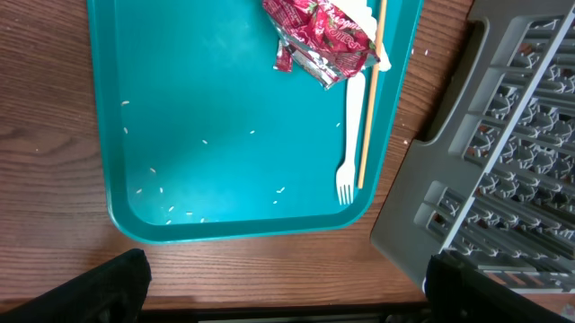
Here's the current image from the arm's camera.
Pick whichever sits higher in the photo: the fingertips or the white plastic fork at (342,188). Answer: the white plastic fork at (342,188)
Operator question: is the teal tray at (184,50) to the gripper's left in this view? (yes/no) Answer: yes
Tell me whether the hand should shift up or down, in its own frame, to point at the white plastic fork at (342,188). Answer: down
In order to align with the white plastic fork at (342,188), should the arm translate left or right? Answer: right
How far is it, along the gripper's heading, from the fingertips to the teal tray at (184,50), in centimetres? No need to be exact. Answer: 20
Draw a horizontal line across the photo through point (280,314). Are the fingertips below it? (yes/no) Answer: no
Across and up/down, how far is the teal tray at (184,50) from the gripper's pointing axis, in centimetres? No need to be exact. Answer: 9 left, 5 up
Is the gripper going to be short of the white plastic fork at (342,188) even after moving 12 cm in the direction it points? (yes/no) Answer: yes
